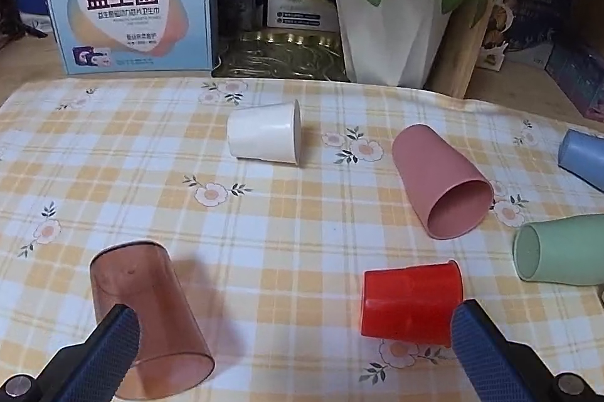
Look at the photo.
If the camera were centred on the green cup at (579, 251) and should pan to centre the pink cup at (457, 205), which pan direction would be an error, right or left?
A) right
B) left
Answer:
A) right
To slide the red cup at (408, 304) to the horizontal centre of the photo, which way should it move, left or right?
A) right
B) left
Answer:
B) left
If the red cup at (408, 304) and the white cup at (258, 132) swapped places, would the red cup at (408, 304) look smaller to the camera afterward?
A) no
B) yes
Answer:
B) yes
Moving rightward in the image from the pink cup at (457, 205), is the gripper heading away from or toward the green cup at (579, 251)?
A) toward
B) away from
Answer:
A) toward
